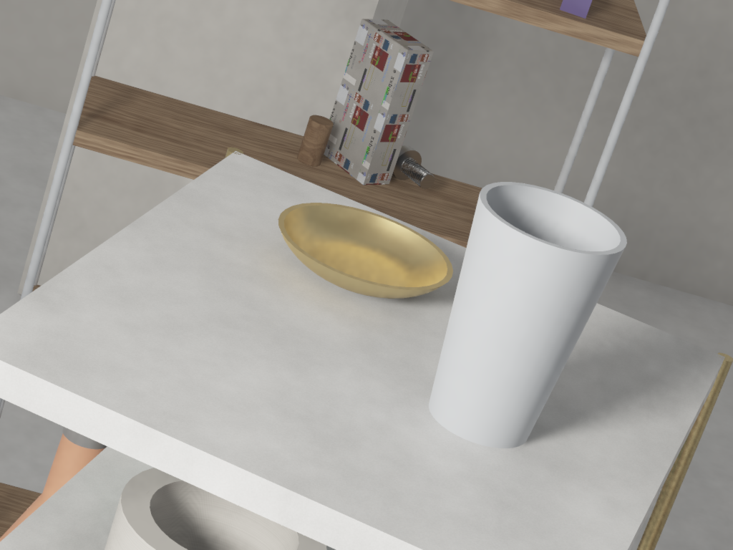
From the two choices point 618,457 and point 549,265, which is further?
point 618,457

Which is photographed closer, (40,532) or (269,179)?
(40,532)

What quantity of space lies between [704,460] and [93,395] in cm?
333.5

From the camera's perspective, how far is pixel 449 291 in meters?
1.187

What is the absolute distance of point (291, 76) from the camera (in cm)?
372.2

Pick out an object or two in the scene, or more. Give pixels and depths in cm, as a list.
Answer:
- bowl (363, 251): 119.0 cm

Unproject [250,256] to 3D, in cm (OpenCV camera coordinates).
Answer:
(-5.8, -0.9, 115.1)

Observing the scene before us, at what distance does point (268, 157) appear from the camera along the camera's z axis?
2560mm

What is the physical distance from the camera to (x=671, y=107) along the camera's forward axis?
15.660 feet

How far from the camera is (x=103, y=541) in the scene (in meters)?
1.180

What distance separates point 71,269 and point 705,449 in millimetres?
3288

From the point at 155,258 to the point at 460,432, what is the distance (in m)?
0.179

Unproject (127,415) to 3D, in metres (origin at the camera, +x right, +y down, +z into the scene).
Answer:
(-0.100, 0.059, 0.965)

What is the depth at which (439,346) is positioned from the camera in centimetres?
112.3

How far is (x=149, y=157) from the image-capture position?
8.120ft

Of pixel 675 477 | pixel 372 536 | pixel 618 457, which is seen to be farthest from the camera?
pixel 675 477

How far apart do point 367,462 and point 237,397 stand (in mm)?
65

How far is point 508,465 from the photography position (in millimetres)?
1030
